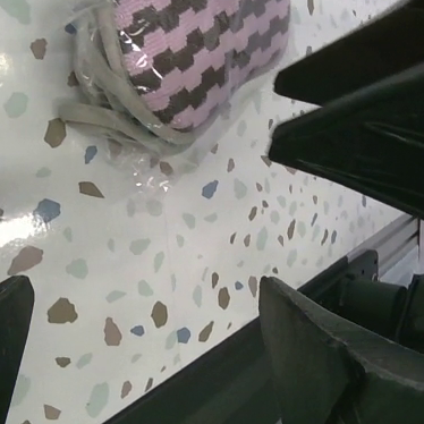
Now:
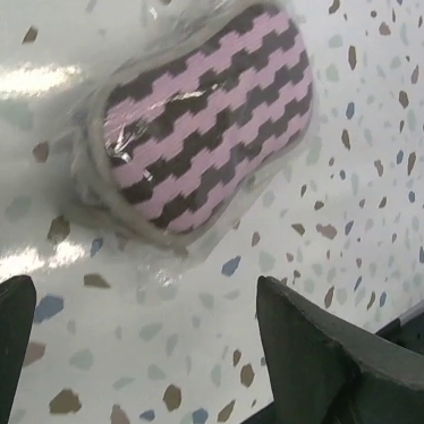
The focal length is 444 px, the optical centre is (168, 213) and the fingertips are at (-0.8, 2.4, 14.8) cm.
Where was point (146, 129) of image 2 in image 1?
[155, 18]
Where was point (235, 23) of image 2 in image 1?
out of view
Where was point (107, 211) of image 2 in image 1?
[109, 107]
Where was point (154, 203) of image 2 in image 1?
[161, 94]
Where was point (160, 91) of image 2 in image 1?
out of view
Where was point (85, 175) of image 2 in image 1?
[92, 63]
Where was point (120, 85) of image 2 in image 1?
out of view
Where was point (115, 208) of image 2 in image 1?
[122, 98]
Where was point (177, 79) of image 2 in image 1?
out of view
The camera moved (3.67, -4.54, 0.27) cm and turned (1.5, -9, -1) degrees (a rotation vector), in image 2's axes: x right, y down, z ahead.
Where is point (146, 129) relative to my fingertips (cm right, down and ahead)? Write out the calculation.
Same point in image 1: (155, 18)
Lens distortion: small
Corrected for the turn = (155, 18) rotated by (-1.5, 9, 1) degrees = (228, 31)
Disparity in y = 31 − 129 = -98 px
Pixels from centre = 31 − 213 = -182 px
Depth = (focal length × move down − pixels from centre × move ahead) / disparity = (444 × (-4.54) − (-182) × 0.27) / (-98) = (-2015.76 − (-49.14)) / (-98) = -1966.62 / (-98) = 20.1 cm
Right of the camera = (x − centre x) × depth / focal length = (146 − 168) × 20.1 / 444 = -1.0 cm
Down from the camera = (y − centre y) × depth / focal length = (129 − 213) × 20.1 / 444 = -3.8 cm
Offset = (right, down, depth) − fingertips = (-1.0, -3.8, 20.1) − (-0.8, 2.4, 14.8) = (-0.2, -6.2, 5.3) cm
Between the fingers? no
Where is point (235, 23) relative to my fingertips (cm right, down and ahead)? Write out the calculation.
Same point in image 1: out of view, so can't triangulate
Depth ≈ 22.5 cm
Right of the camera = (x − centre x) × depth / focal length = (235 − 168) × 22.5 / 444 = 3.4 cm
Down from the camera = (y − centre y) × depth / focal length = (23 − 213) × 22.5 / 444 = -9.6 cm
Offset = (right, down, depth) − fingertips = (3.4, -9.6, 22.5) − (-0.8, 2.4, 14.8) = (4.2, -12.0, 7.7) cm
Between the fingers? no
